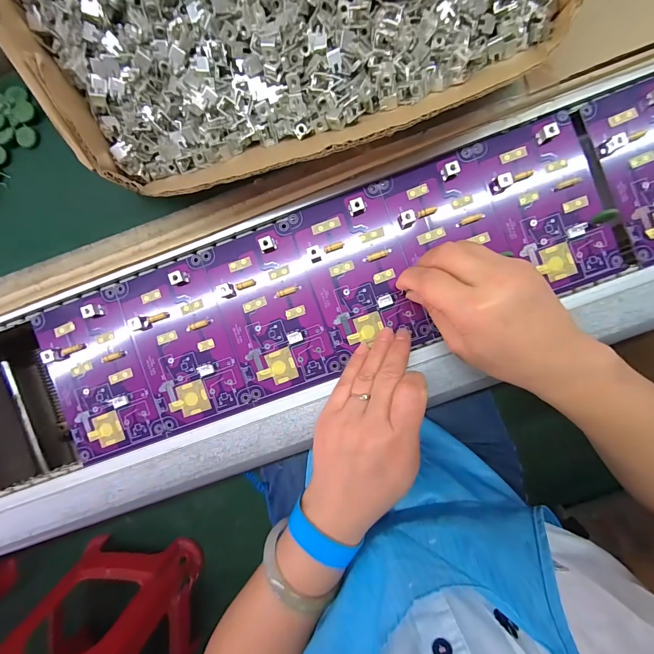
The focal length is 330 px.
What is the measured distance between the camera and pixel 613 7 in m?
0.26

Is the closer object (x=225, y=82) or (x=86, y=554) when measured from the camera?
(x=225, y=82)

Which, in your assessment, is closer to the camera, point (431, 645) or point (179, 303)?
point (431, 645)

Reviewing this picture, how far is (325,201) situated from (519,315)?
6.97 inches

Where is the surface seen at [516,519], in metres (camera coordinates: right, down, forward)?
(0.159, 0.162, 0.276)

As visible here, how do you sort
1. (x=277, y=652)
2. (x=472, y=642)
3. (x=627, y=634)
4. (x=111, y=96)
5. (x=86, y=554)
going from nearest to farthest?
(x=627, y=634) → (x=472, y=642) → (x=111, y=96) → (x=277, y=652) → (x=86, y=554)

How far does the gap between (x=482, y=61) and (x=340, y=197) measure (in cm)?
13.6

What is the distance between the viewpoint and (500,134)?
27.7cm

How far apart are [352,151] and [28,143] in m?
0.28

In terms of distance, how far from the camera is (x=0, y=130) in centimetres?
27.8

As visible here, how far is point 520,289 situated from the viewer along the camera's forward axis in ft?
0.67

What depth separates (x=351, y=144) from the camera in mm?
225

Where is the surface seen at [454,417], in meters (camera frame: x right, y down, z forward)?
(0.177, 0.125, 0.455)

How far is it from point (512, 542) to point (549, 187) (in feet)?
0.93

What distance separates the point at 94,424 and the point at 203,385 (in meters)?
0.11

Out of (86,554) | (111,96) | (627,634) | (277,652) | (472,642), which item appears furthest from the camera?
(86,554)

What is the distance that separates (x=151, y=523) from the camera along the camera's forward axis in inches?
46.15

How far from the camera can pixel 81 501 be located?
11.32 inches

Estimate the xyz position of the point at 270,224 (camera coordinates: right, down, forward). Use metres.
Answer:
(-0.050, -0.090, 0.289)

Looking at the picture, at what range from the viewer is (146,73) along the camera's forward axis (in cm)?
23.3

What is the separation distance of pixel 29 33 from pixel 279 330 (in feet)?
0.84

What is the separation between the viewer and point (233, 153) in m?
0.25

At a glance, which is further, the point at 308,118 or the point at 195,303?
the point at 195,303
